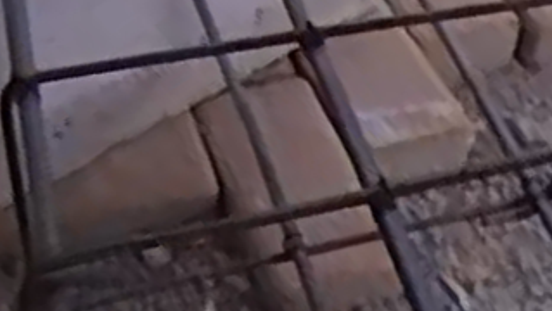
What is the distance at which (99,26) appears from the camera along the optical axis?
0.99 metres

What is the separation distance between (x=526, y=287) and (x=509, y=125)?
18.3 centimetres

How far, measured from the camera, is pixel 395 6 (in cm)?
111.7

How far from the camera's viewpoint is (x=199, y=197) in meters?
0.97

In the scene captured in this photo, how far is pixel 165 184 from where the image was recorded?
967 mm

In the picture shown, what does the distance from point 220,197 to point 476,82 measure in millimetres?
286

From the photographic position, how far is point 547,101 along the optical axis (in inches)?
44.30

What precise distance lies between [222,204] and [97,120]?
0.12 metres

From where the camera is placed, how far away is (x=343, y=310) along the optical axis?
931mm

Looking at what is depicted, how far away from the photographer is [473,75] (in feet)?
3.65

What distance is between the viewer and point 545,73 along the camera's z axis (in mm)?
1139

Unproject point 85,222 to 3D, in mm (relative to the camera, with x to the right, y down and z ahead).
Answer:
(-144, 50, 947)

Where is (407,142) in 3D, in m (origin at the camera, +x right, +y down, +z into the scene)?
(0.108, -0.011, 1.025)

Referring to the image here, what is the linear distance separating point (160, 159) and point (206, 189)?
4.3cm

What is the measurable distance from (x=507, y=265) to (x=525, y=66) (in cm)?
23.4

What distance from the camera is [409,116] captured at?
1.03m

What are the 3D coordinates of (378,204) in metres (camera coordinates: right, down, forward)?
(0.045, 0.022, 0.558)
